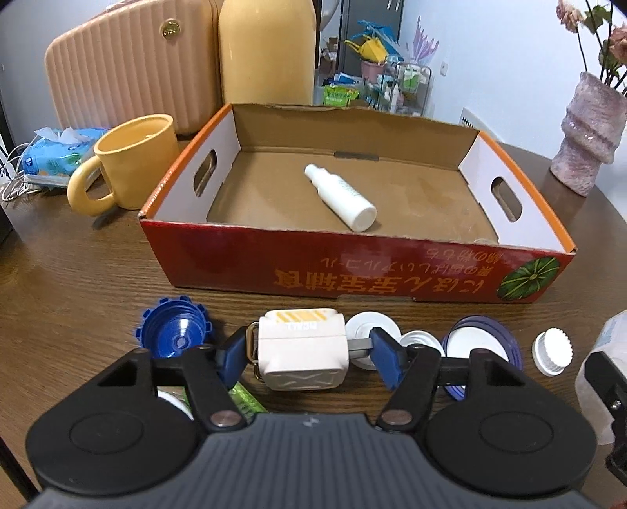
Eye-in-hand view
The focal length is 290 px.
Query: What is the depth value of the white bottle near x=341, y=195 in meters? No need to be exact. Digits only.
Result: 0.26
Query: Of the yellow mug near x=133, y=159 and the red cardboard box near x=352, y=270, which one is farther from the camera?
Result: yellow mug
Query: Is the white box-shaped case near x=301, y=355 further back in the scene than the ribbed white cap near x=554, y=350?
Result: nope
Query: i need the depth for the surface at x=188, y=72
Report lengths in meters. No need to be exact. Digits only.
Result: 0.31
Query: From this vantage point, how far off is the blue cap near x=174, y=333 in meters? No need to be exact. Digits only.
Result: 0.18
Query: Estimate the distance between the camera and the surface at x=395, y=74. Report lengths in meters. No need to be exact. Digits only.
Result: 1.58
